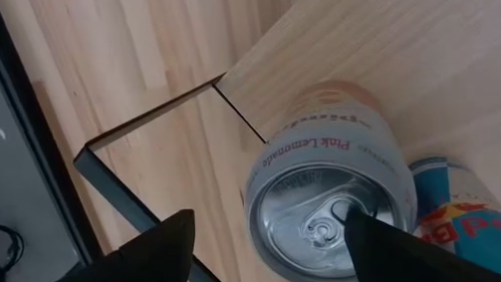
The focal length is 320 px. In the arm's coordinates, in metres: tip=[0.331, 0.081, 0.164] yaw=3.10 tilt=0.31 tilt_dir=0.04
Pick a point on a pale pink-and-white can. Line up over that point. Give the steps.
Pale pink-and-white can: at (330, 222)
Spot straight below the gripper: (282, 212)
Offset right in the picture: about 0.017 m
Offset up in the picture: about -0.003 m
Picture right, in the arm's axes = (cos(yaw), sin(yaw)) = (cos(3.10), sin(3.10)) = (-0.999, 0.042)
Picture up, in the arm's axes = (-sin(yaw), cos(yaw)) = (-0.042, -0.999)
Move = offset right * picture right + offset up * picture up = 0.017 * (-0.999, 0.042) + (-0.003) * (-0.042, -0.999) = (-0.017, 0.004) m
New position = tip + move = (0.331, 0.081) + (-0.017, 0.004) = (0.314, 0.085) m
Length of the move = sqrt((-0.017)^2 + 0.004^2) = 0.017 m
Already lined up (within 0.02 m)? 0.017 < 0.02, so yes
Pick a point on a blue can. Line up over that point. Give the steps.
Blue can: at (469, 232)
Spot straight below the gripper: (282, 212)
Offset right in the picture: about 0.075 m
Offset up in the picture: about -0.019 m
Picture right, in the arm's axes = (cos(yaw), sin(yaw)) = (cos(3.10), sin(3.10)) = (-0.999, 0.042)
Picture up, in the arm's axes = (-sin(yaw), cos(yaw)) = (-0.042, -0.999)
Move = offset right * picture right + offset up * picture up = 0.075 * (-0.999, 0.042) + (-0.019) * (-0.042, -0.999) = (-0.074, 0.022) m
New position = tip + move = (0.331, 0.081) + (-0.074, 0.022) = (0.257, 0.103) m
Length of the move = sqrt((-0.074)^2 + 0.022^2) = 0.077 m
Already lined up (within 0.02 m)? 0.077 >= 0.02, so no
